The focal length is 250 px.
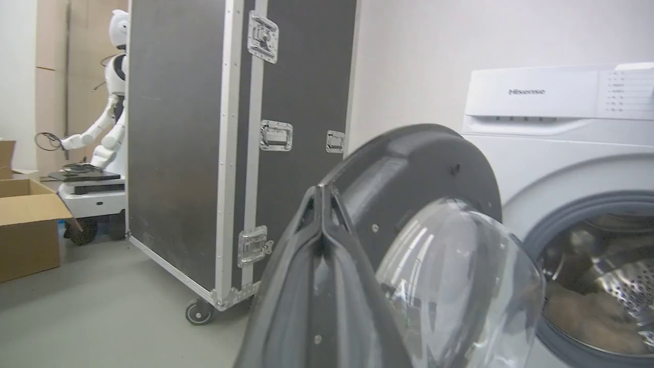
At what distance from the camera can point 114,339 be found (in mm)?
816

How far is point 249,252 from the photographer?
867mm

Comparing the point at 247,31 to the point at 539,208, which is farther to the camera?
the point at 247,31

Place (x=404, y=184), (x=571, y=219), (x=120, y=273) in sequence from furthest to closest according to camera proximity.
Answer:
(x=120, y=273) > (x=571, y=219) > (x=404, y=184)

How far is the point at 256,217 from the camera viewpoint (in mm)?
867

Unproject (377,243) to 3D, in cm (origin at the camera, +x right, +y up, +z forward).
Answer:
(4.7, -5.9, 22.2)

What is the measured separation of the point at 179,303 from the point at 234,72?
962 mm

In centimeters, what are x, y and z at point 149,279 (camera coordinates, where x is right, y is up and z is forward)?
(-86.2, -50.0, 119.9)

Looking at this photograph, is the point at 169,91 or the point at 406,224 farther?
the point at 169,91

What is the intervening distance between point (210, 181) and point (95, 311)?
0.779 meters

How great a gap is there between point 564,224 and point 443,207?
0.339 metres

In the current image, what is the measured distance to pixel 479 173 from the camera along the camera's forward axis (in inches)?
13.27

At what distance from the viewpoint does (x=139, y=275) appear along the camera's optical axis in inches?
48.08

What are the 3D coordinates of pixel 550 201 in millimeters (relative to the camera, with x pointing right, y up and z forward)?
(411, -44, 440)

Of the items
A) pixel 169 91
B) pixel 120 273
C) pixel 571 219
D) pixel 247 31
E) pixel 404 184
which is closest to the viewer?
pixel 404 184

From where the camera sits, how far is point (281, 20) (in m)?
0.804

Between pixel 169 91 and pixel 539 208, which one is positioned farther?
pixel 169 91

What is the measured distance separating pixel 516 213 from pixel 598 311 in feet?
1.035

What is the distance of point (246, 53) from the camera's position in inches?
28.28

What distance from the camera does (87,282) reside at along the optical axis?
44.18 inches

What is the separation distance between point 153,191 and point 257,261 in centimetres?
52.7

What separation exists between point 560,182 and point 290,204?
811 millimetres

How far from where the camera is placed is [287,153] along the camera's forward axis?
93.7 cm
